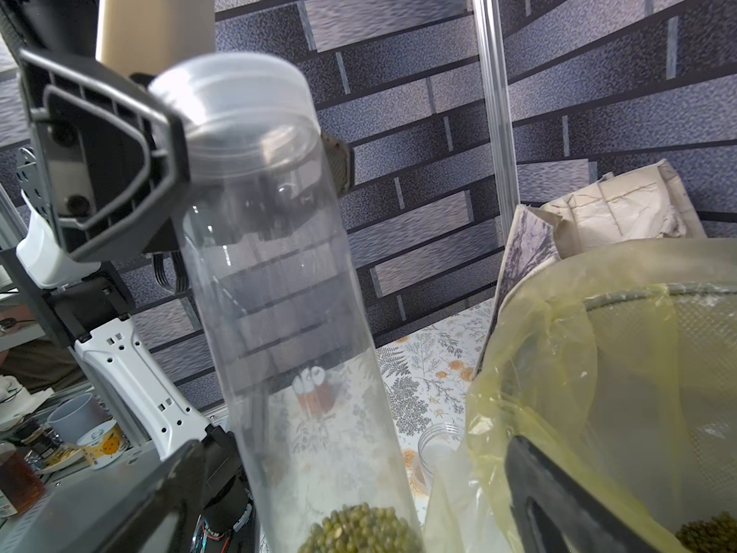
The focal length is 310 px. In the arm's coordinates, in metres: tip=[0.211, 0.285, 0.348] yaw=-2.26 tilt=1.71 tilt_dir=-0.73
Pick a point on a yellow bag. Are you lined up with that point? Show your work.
Yellow bag: pixel (637, 360)
Spot straight below the gripper: (375, 520)
Offset right in the image ≈ 0.201 m
Offset up in the image ≈ 0.140 m
Image right, in the arm's axes = (cos(yaw), sin(yaw)) = (cos(-2.26), sin(-2.26)) = (-0.636, -0.772)
Image up, in the arm's axes = (-sin(yaw), cos(yaw)) = (0.772, -0.636)
Move = offset right × image right + offset up × image up = 0.201 × (-0.636, -0.772) + 0.140 × (0.772, -0.636) = (-0.020, -0.244) m
Goal = tip + move = (0.211, 0.285) + (-0.020, -0.244) = (0.191, 0.041) m
Distance to move = √((-0.020)² + (-0.244)²) = 0.245 m
Lined up (within 0.02 m)? 0.245 ≥ 0.02, so no
